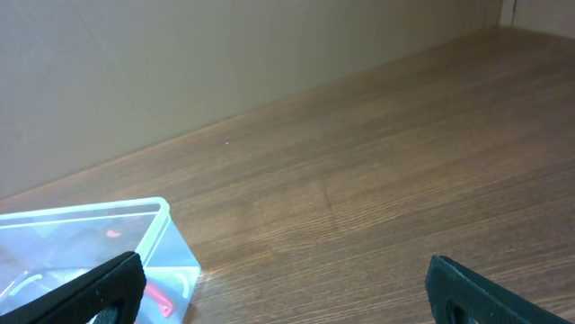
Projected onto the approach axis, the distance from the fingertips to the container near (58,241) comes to 20 centimeters.
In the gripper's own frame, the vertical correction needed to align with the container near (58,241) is 16 centimeters down.
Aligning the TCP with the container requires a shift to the left.
